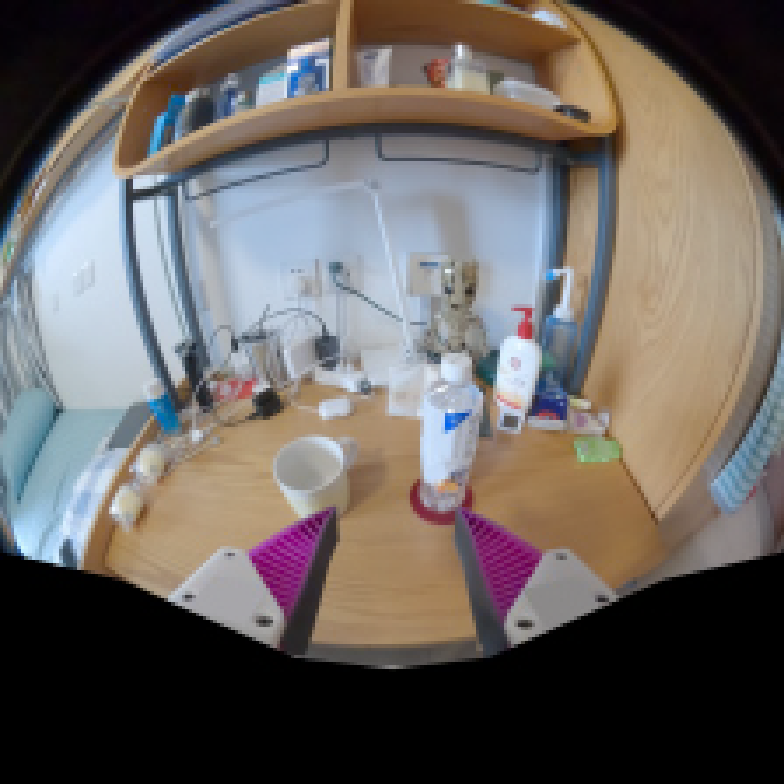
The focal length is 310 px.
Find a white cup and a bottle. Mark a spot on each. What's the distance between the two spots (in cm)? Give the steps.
White cup: at (313, 474), depth ≈ 39.4 cm
Bottle: at (453, 404), depth ≈ 27.8 cm
Offset in the image plane ≈ 19.2 cm
Depth offset = 39.4 - 27.8 = 11.6 cm
Distance = √(offset in the image plane² + depth offset²) = √(19.2² + 11.6²) = 22.4 cm
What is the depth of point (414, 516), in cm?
37.0
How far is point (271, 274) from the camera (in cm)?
59.3
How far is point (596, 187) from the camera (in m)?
0.37
